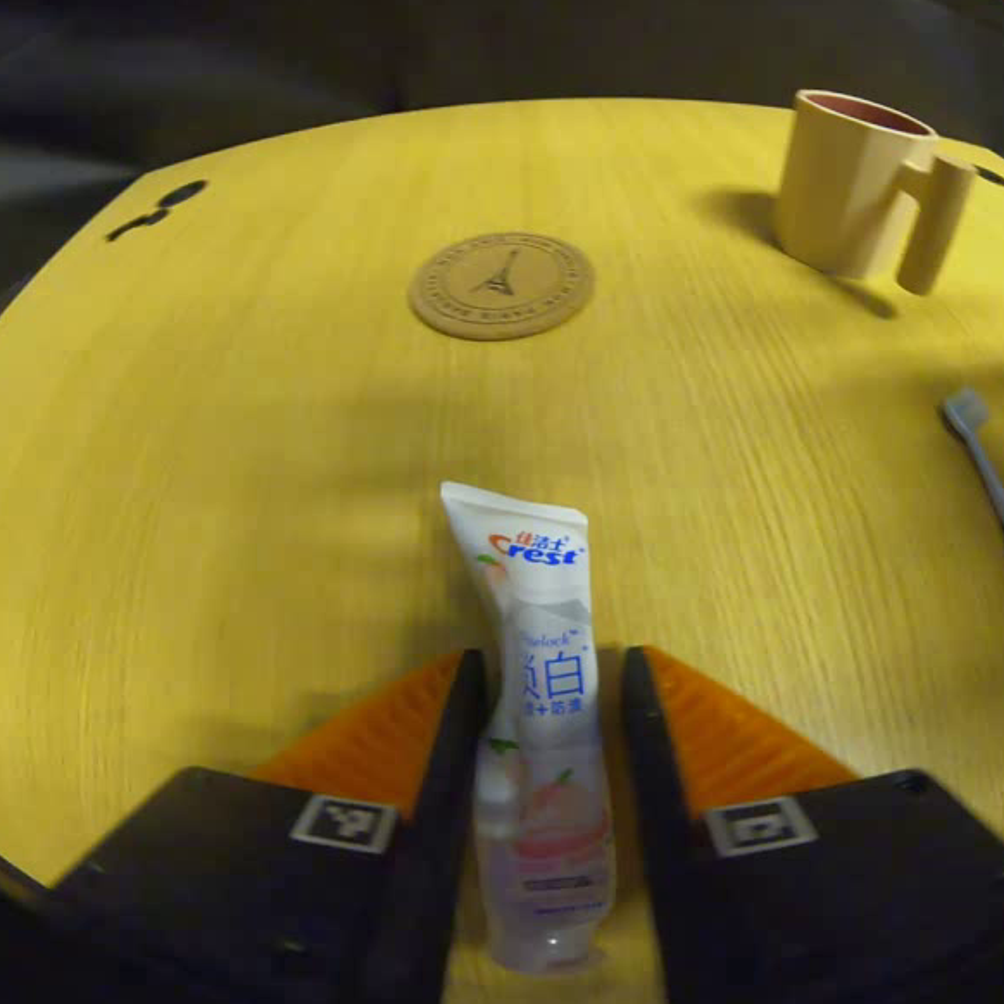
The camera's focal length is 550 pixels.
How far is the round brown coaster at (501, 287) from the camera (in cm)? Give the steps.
Actual size ≈ 8.9 cm
Edges: (409, 294), (594, 279)
Size in pixels = sqrt((594 - 409)^2 + (294 - 279)^2) = 186 px
Depth = focal length * actual size / size in pixels = 550 * 8.9 / 186 = 26.3 cm
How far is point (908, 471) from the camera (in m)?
0.177
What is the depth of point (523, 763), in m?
0.108
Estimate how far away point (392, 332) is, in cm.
23.3
